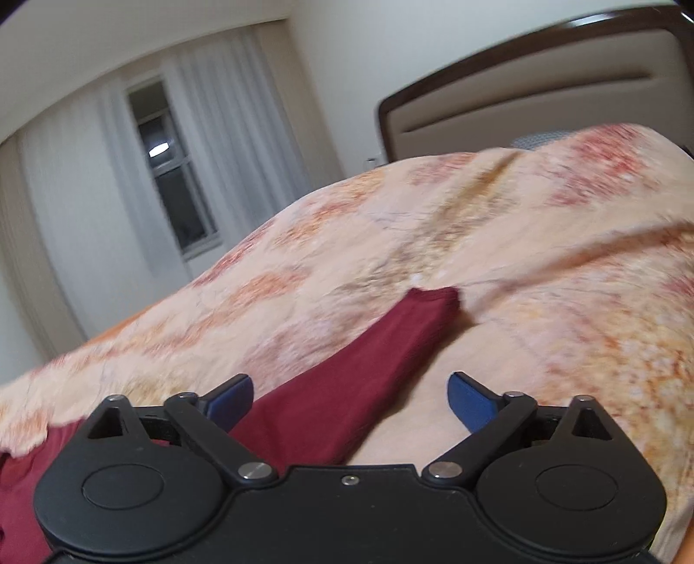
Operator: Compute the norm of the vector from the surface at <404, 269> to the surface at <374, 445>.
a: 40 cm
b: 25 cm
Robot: b
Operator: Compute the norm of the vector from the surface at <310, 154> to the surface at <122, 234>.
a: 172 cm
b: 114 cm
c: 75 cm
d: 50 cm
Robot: a
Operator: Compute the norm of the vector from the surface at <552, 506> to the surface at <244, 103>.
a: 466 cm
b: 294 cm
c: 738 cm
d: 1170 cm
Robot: b
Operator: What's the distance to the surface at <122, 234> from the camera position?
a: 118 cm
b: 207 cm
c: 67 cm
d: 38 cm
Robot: b
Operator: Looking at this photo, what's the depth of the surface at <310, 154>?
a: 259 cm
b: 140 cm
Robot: a
